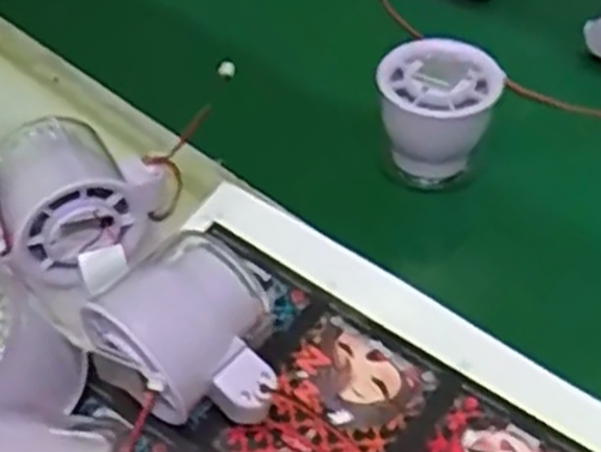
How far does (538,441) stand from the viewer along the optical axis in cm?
35.7

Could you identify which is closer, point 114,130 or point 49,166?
point 49,166

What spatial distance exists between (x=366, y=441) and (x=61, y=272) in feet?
0.51

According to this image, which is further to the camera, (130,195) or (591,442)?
(130,195)

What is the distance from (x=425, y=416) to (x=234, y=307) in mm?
90

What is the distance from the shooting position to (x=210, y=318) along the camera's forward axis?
0.34 meters

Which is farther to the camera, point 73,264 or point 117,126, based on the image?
point 117,126

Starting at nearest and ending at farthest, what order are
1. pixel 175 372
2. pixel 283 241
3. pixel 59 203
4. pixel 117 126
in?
pixel 175 372, pixel 59 203, pixel 283 241, pixel 117 126

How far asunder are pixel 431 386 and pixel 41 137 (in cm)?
20.9

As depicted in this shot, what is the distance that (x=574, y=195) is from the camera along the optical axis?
560mm

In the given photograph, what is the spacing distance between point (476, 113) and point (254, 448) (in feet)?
0.64

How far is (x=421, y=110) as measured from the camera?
0.44 metres

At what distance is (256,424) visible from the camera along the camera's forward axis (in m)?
0.36

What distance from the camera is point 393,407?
0.37 meters

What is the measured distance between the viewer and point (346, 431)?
0.36 metres

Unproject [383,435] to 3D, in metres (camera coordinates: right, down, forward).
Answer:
(0.033, 0.084, 0.361)

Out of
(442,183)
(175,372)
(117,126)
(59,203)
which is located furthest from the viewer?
(117,126)

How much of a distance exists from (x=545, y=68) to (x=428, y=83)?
168mm

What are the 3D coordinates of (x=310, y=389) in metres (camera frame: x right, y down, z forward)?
(0.004, 0.068, 0.372)

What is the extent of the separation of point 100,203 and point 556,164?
291 millimetres

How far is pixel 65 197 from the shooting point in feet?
1.24

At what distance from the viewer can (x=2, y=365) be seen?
0.33m

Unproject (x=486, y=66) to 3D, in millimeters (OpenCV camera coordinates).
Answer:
(92, -79, 450)
